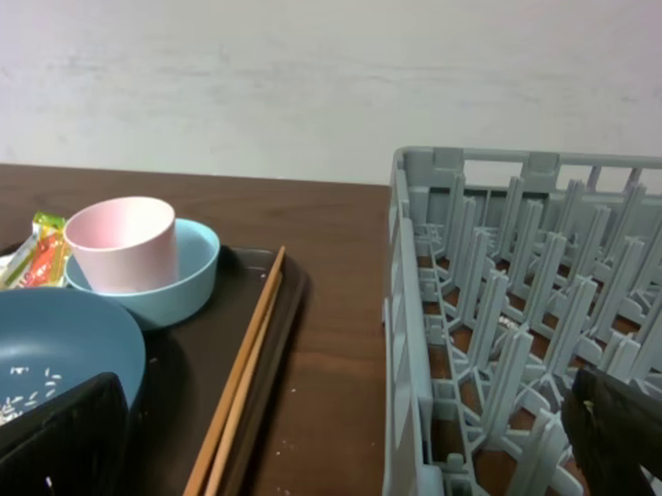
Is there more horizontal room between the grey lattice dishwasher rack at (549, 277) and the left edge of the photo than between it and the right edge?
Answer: yes
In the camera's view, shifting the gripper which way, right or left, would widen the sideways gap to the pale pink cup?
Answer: right
